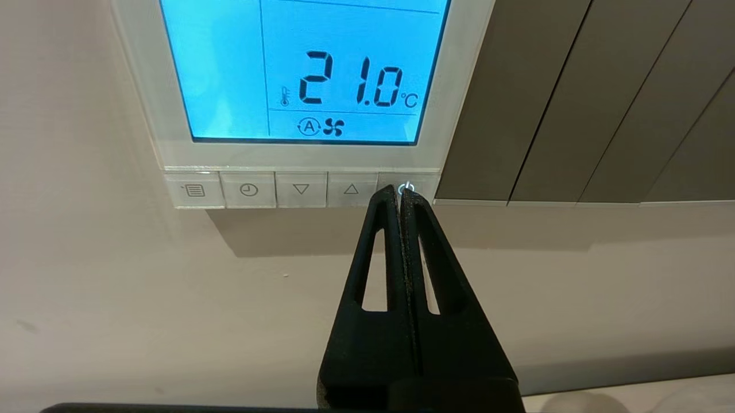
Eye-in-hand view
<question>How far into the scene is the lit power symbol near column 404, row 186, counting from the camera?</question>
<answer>122 mm</answer>
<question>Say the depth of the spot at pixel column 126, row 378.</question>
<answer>218 mm</answer>
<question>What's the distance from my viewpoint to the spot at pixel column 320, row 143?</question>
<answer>109 mm</answer>
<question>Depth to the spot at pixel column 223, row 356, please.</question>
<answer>214 mm</answer>
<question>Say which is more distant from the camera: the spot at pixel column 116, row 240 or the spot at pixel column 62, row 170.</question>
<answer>the spot at pixel column 116, row 240</answer>
